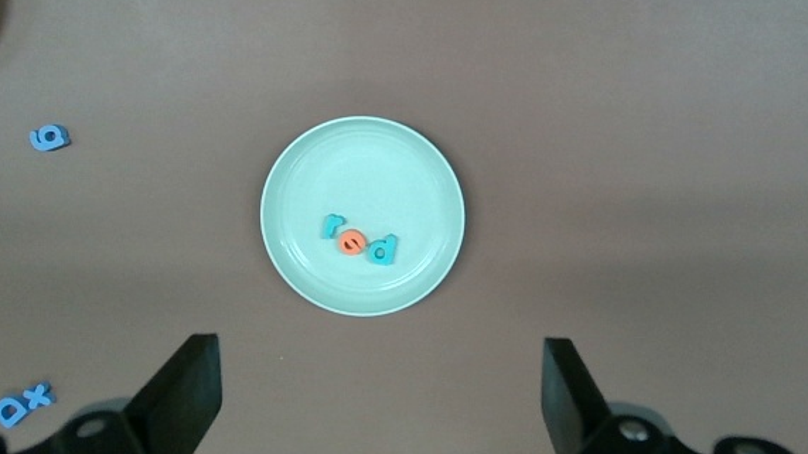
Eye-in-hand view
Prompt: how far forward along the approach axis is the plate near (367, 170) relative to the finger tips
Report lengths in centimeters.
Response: 38.5 centimetres.

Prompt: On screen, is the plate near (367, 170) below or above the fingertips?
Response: Above.

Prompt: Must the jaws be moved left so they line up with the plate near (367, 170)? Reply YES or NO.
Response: YES.

